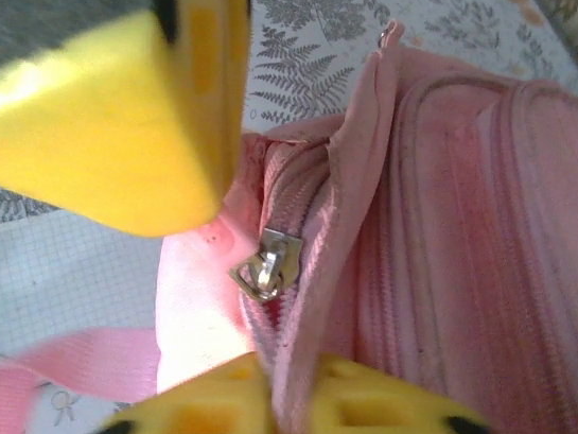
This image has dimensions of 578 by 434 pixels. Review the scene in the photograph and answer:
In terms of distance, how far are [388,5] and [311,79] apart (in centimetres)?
14.6

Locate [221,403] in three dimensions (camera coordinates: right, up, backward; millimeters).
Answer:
(-12, -32, -70)

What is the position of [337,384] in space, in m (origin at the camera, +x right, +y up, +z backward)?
(0.009, -0.030, -0.075)

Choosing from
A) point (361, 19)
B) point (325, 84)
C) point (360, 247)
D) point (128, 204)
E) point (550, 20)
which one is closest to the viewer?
point (128, 204)

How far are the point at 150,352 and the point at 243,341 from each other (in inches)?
5.80

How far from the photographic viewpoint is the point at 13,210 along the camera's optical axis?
9.71 inches

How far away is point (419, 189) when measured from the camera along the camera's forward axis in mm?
127

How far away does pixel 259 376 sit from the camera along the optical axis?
0.259ft

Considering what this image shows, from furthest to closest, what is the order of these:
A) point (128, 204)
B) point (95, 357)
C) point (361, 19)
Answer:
point (361, 19)
point (95, 357)
point (128, 204)

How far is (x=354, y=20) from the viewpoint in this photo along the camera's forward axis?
0.396 meters

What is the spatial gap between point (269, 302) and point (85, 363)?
17.0 centimetres

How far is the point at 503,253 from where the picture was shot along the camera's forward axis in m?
0.122

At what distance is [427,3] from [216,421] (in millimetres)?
478

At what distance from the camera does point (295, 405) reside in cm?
6.6

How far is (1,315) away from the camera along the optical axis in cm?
20.9

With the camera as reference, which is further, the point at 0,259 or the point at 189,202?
the point at 0,259

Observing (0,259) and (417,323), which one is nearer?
(417,323)

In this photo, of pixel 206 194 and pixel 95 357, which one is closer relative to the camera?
pixel 206 194

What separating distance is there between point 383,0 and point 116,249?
36.1cm

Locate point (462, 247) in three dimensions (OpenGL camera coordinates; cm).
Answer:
(5.1, -0.9, -12.3)

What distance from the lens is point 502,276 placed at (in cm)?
11.9

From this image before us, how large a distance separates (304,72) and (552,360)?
0.974 ft

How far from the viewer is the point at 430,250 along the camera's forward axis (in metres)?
0.116
